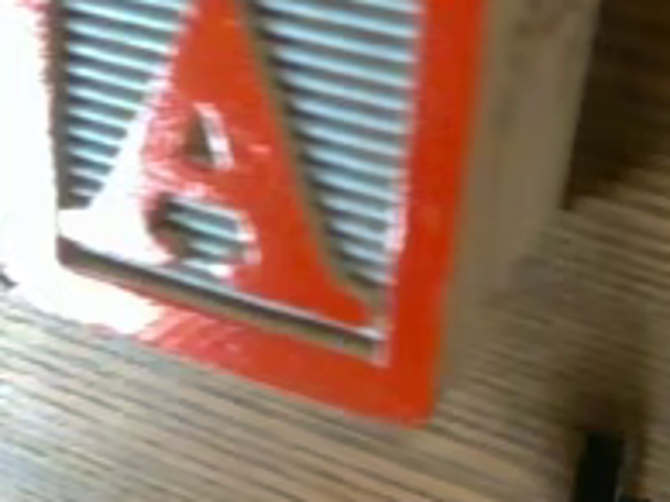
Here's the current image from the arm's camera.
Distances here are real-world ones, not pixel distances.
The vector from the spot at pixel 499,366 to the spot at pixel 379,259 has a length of 4.1 cm.
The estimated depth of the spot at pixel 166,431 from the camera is 12.0 cm.
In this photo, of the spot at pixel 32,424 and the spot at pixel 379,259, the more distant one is the spot at pixel 32,424.
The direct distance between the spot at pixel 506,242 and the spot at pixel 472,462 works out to 3.9 cm.
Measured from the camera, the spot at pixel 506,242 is 7.1 cm away.
